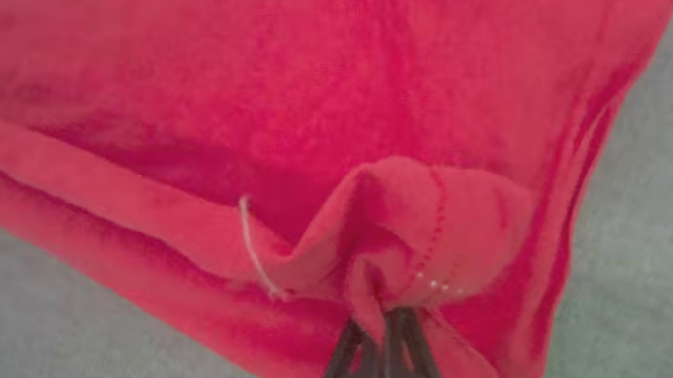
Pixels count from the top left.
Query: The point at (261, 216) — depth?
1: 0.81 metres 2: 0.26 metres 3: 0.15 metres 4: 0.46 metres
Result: 3
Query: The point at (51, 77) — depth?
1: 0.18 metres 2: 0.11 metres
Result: 1
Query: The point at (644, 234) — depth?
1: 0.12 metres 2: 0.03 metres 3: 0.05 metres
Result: 1
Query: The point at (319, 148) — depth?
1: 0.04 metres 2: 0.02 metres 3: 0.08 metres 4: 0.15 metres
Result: 4
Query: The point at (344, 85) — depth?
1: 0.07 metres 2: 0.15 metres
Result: 2
